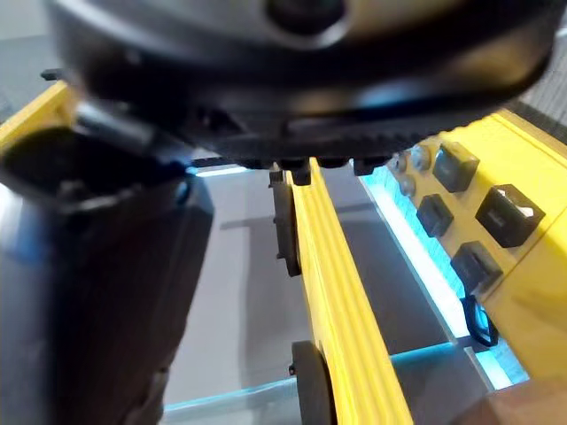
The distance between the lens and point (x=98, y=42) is forty-six millimetres.
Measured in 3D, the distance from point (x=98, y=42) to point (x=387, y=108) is fifty-three millimetres.
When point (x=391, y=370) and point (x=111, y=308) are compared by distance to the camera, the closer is point (x=111, y=308).
